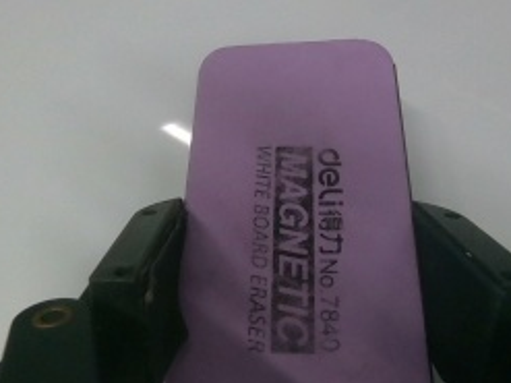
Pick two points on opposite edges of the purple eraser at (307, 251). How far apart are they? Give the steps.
Actual span ≈ 4.3 cm
Edge pixels: (185, 251), (414, 251)
Apparent span = 414 - 185 = 229 px
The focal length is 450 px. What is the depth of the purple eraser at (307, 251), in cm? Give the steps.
Distance = focal length · actual span / apparent span = 450 · 4.3 / 229 = 8.4 cm
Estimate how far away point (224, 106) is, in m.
0.10
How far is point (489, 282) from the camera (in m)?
0.07
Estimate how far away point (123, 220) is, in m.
0.14
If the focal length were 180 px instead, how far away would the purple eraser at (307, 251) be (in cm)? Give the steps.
Distance = focal length · actual span / apparent span = 180 · 4.3 / 229 = 3.4 cm
